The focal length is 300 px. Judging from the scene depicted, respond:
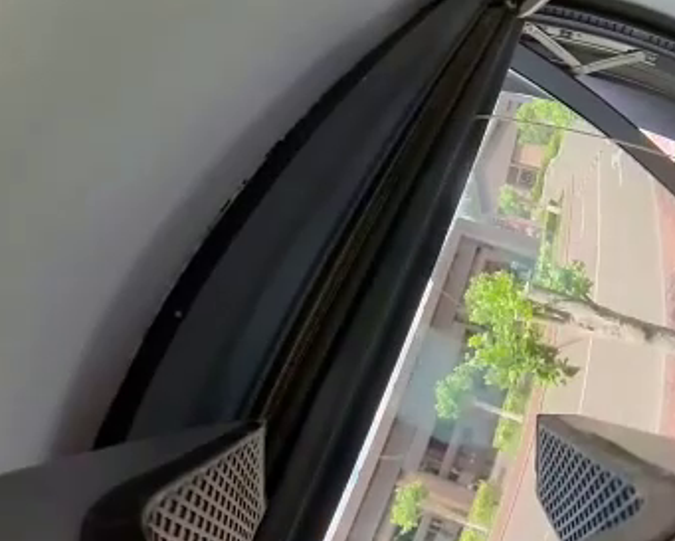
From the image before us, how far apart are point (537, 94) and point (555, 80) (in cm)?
4.9

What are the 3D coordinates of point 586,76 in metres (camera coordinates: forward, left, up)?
(0.370, -0.433, 0.370)

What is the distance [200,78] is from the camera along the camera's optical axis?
194 millimetres

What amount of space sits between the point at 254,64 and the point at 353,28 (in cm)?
16.6

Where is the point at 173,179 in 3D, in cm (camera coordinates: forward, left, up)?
(20.7, 11.9, 6.4)

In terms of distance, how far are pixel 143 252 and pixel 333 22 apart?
29.4 centimetres

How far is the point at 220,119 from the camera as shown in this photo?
223 mm

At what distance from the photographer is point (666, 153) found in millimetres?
364

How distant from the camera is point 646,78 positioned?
293 mm

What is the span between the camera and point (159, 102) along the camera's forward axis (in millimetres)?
177

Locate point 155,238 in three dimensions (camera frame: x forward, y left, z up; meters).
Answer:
(0.208, 0.131, 0.023)

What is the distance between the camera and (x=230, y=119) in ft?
0.76

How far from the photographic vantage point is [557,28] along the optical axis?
12.94 inches

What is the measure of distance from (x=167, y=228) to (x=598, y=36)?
64.0 centimetres

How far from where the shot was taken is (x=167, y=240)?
0.22 metres

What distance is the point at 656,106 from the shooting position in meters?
0.32
